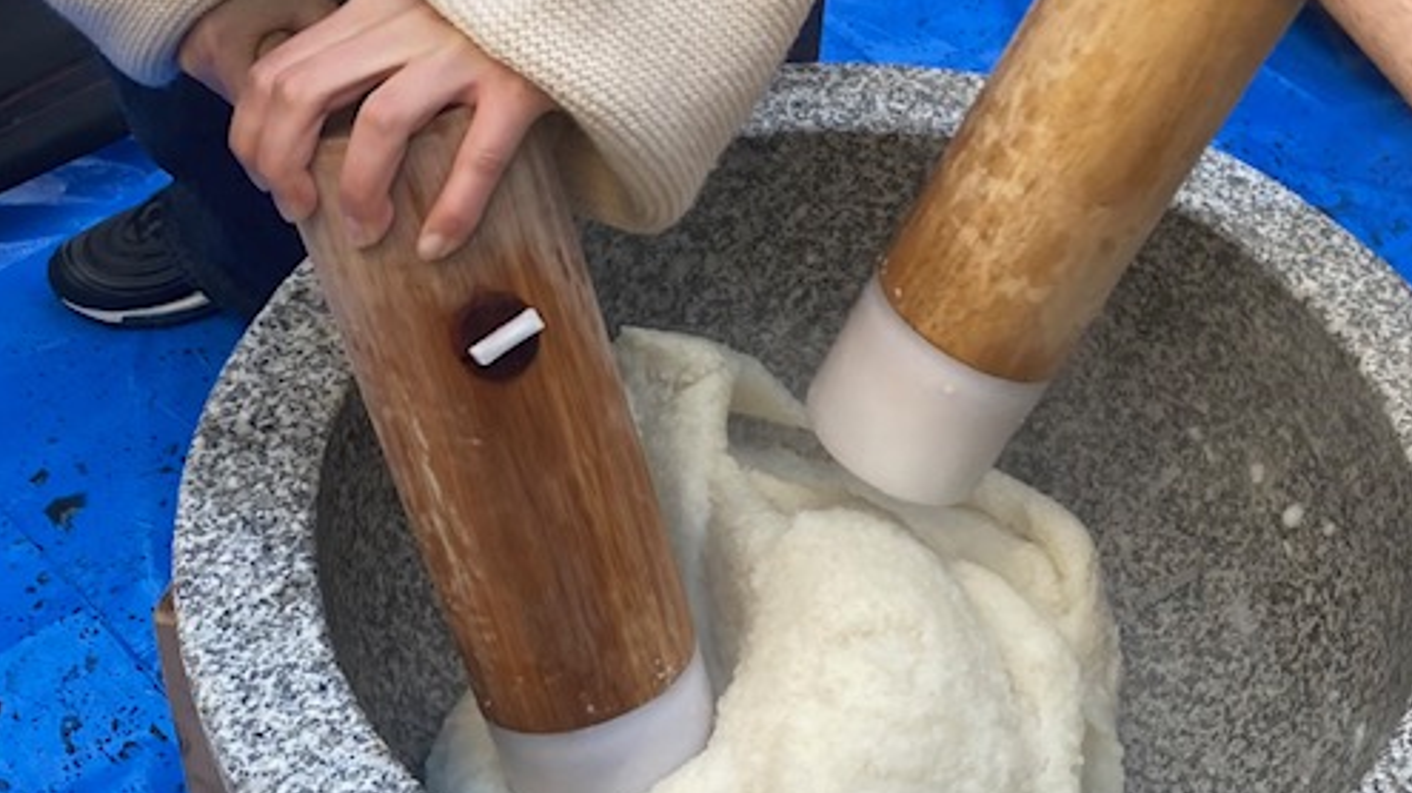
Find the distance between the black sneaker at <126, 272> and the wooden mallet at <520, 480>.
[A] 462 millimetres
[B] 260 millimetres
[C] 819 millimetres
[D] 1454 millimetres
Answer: [C] 819 millimetres
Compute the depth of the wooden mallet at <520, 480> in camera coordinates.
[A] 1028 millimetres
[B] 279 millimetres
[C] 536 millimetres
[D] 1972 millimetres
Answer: [A] 1028 millimetres
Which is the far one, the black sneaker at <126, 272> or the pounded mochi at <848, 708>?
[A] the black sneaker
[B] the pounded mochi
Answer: [A] the black sneaker
